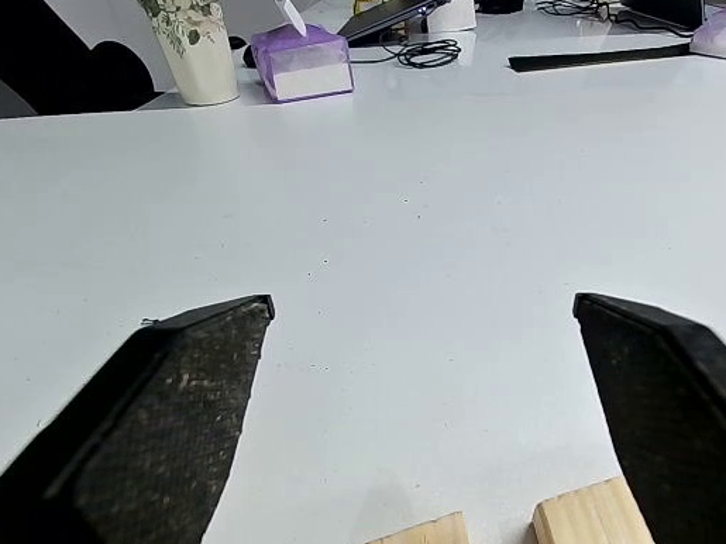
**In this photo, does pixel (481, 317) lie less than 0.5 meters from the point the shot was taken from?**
yep

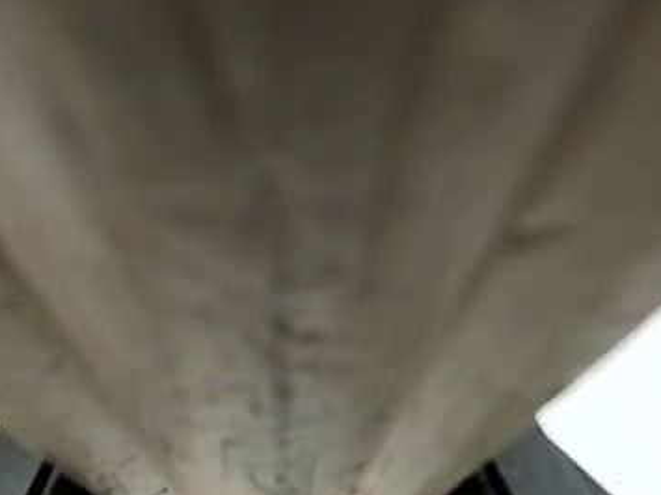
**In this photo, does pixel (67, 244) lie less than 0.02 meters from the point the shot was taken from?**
nope

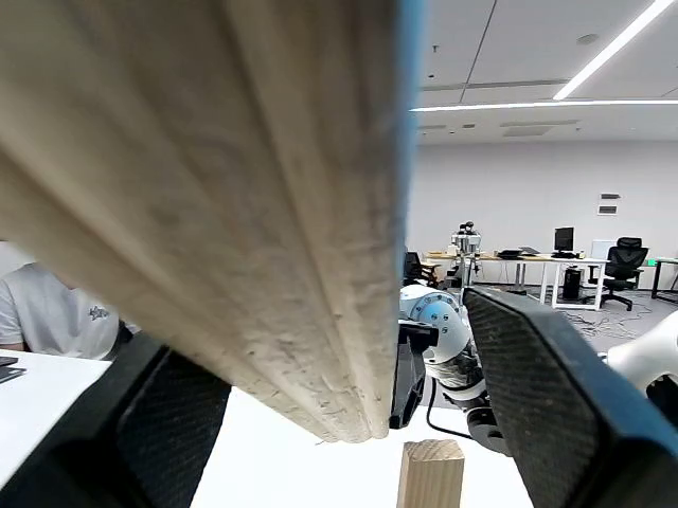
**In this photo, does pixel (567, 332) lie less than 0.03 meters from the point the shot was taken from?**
nope

